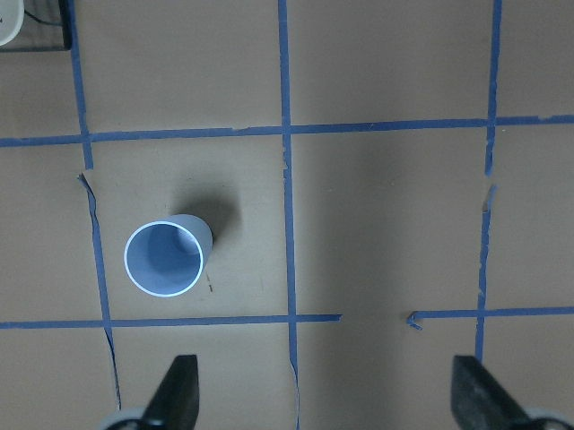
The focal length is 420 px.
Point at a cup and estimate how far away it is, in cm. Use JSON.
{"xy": [166, 253], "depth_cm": 50.4}
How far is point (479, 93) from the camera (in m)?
0.484
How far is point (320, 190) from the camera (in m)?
0.507
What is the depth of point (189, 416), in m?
0.134
